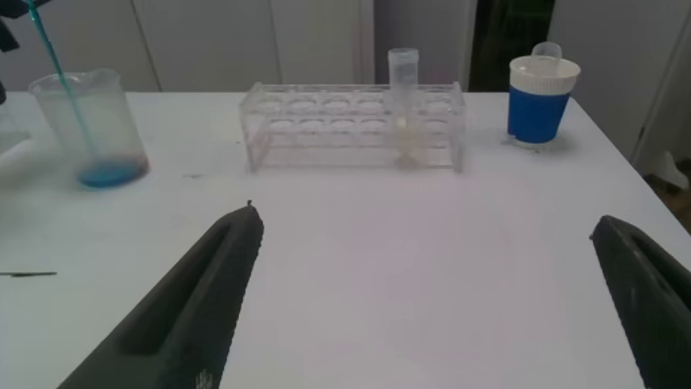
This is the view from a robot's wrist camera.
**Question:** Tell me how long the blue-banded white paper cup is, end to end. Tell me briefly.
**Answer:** 9.9 cm.

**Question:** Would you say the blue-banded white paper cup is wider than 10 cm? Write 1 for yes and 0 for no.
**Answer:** 0

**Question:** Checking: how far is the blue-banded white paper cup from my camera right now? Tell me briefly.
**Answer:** About 48.8 cm.

